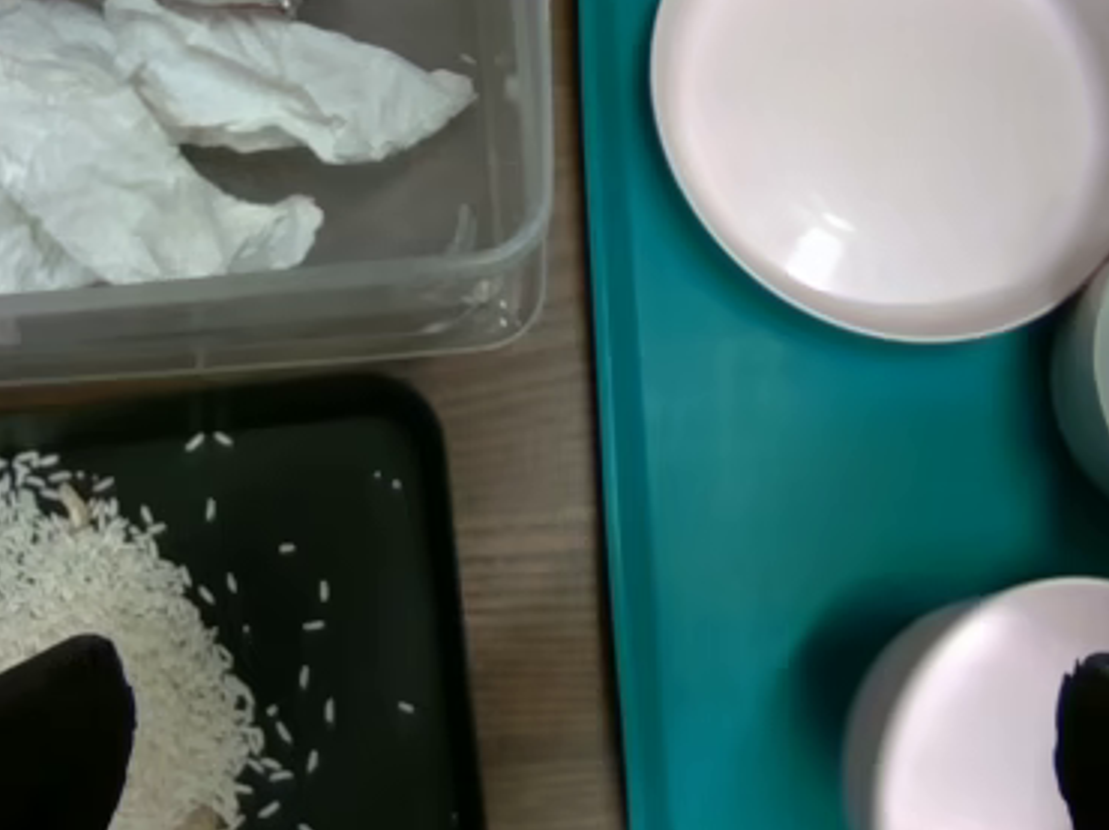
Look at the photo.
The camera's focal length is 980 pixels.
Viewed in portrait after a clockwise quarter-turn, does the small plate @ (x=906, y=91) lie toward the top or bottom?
bottom
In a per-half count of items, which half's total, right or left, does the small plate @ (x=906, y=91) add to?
right
